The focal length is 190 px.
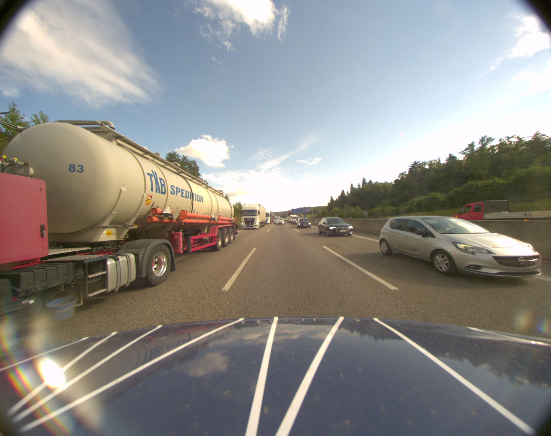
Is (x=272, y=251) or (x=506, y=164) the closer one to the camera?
(x=272, y=251)

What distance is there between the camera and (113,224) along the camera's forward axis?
401 cm

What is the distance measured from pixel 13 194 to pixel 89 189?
1035mm

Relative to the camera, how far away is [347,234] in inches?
569

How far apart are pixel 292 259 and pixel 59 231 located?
6.35 m

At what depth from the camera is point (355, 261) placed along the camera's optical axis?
6971mm

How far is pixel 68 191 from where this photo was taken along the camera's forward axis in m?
3.30

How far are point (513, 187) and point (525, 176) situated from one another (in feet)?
6.50

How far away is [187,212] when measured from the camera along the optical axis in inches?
268

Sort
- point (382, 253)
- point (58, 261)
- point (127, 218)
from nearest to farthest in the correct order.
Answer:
point (58, 261), point (127, 218), point (382, 253)

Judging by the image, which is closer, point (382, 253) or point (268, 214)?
point (382, 253)

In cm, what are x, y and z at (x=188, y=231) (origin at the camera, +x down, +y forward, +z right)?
(53, 906, -413)

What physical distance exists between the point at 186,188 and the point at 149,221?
2314 mm

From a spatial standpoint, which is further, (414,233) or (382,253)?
(382,253)

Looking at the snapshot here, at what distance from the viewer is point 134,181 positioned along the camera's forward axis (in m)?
4.26

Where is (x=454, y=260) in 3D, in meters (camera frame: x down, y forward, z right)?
(0.92, 4.39, 4.04)

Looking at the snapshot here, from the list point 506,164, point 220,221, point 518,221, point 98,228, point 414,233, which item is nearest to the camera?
point 98,228

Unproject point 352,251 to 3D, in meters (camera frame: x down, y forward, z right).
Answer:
(1.46, 9.10, 3.56)

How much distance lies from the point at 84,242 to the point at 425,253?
787 cm

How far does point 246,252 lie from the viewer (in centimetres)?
972

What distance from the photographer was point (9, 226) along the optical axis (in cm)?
236

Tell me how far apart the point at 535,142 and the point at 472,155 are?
84.7 feet

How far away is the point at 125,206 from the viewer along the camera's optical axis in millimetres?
4048
